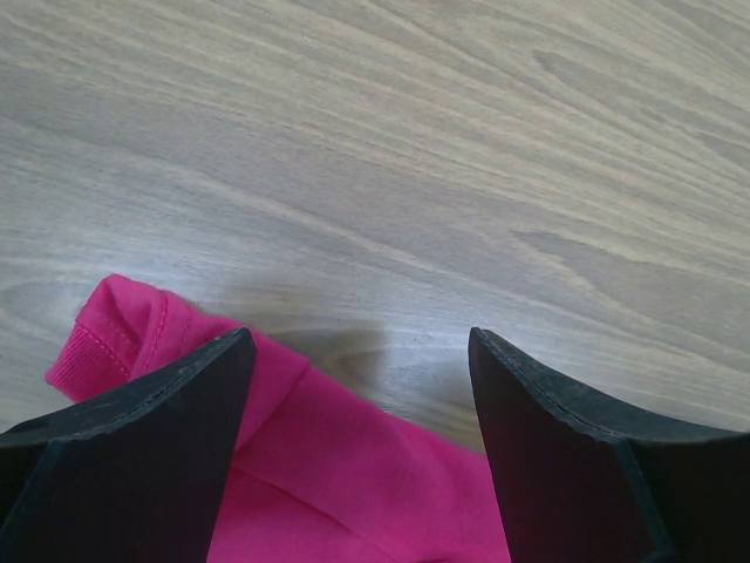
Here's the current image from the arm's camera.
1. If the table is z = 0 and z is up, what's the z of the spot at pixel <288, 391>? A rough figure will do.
approximately 1 in
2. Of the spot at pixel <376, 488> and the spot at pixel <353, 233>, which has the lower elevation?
the spot at pixel <353, 233>
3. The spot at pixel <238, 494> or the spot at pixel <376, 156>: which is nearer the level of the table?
the spot at pixel <376, 156>
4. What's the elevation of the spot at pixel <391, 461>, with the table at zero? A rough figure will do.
approximately 1 in
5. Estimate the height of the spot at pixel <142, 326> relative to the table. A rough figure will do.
approximately 1 in
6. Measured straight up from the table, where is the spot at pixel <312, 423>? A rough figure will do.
approximately 1 in
